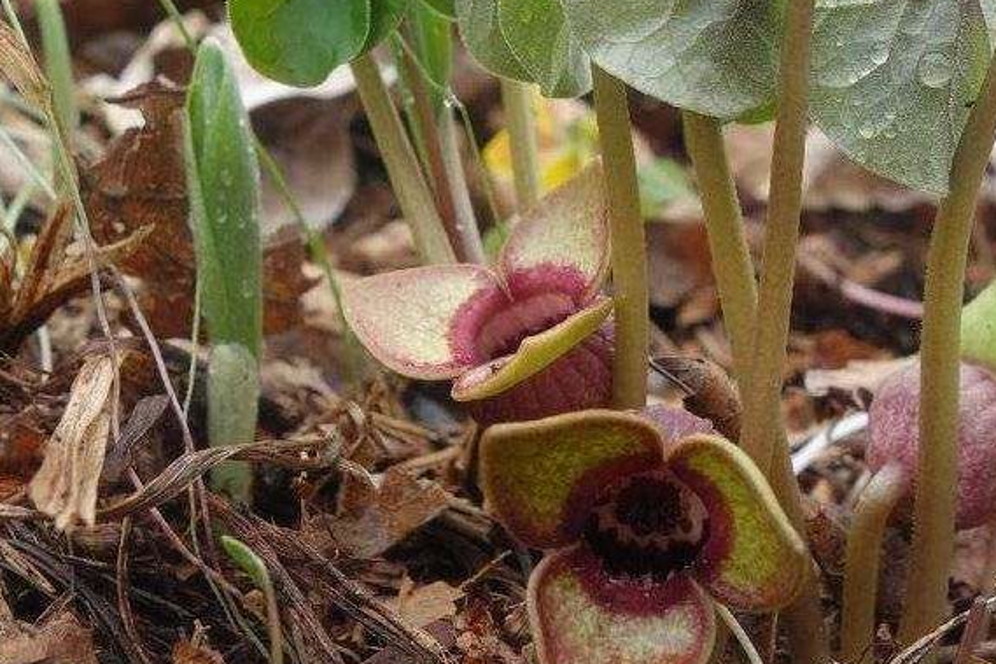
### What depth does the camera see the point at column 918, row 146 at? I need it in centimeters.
14.9 centimeters

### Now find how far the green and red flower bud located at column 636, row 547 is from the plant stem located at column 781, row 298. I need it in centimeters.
2.3 centimeters

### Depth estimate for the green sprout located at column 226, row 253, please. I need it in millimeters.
169 millimeters

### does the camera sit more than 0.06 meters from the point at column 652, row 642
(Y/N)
Y

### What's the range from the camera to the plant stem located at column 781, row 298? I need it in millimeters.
151 millimeters

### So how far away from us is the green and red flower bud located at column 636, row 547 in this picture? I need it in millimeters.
148 millimeters

